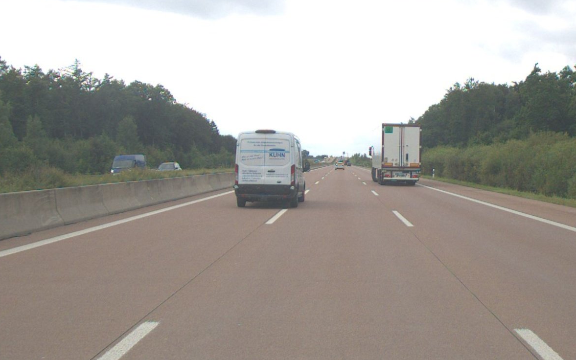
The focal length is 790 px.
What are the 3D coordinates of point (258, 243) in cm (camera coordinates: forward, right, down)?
(1459, -52, 112)

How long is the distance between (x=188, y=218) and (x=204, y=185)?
55.0ft

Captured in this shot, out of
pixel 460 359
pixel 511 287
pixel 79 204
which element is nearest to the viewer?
pixel 460 359

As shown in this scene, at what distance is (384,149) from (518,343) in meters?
43.6

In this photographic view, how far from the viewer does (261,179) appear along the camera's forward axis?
2351 cm

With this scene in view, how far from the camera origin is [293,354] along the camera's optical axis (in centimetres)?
638

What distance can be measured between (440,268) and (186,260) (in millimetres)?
3855

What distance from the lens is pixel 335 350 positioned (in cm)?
648

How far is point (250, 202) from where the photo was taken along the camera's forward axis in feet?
77.0

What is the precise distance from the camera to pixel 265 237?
15.9 metres

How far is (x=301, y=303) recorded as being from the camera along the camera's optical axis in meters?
8.52

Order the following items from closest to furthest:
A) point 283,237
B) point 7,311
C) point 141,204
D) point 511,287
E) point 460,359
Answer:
point 460,359
point 7,311
point 511,287
point 283,237
point 141,204

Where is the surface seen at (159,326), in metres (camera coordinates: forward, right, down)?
(7.46, -1.17, 1.29)

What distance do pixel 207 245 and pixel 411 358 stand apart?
8.65 m

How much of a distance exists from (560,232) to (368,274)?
7982 millimetres

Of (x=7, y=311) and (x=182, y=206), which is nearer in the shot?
(x=7, y=311)

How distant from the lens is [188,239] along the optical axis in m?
15.5

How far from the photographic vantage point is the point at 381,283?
9.97 m

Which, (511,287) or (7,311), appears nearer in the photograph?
(7,311)

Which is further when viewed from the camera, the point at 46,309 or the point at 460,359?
the point at 46,309

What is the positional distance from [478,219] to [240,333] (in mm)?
14723

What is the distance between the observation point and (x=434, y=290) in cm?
937

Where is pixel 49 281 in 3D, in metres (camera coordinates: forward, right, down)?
(10.30, -2.99, 1.21)
